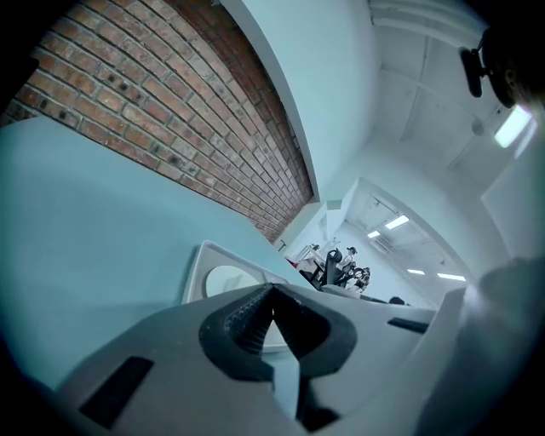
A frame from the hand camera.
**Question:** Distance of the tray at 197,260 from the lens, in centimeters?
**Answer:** Approximately 22.5cm.

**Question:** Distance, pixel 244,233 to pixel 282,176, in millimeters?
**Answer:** About 634mm, straight-line.

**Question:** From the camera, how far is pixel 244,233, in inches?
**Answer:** I'd say 25.9in.

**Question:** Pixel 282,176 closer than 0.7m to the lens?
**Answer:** Nope

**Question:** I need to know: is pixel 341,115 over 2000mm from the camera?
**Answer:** Nope

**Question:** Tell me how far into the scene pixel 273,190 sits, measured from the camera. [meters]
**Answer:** Estimated at 1.084m.

